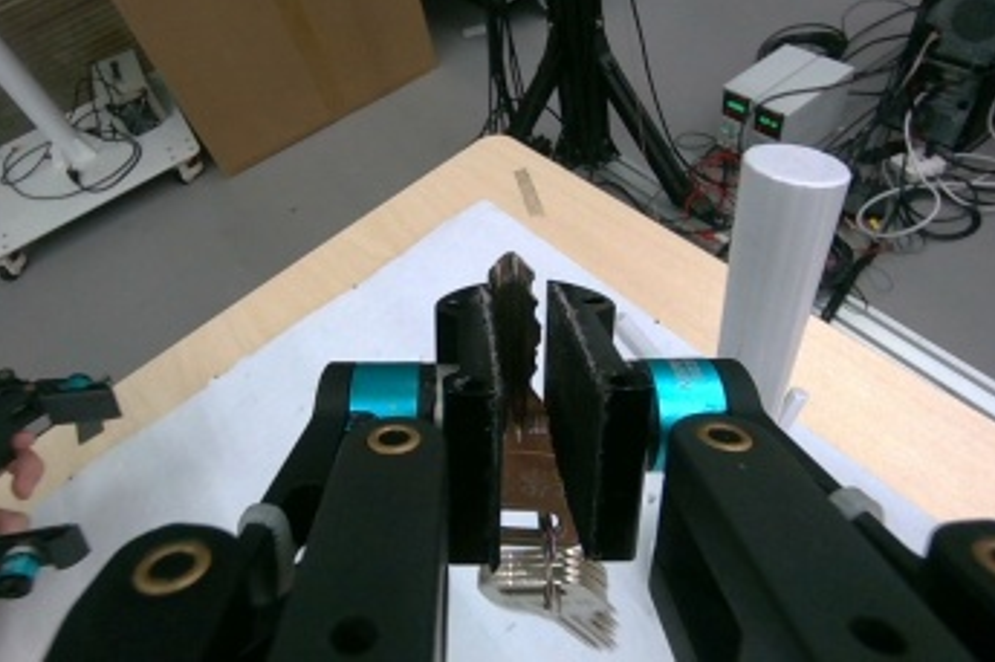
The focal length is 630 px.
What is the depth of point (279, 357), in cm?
48.5
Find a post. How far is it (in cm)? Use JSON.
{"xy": [776, 258], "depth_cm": 13.2}
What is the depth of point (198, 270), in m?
1.63
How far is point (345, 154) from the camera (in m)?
1.81
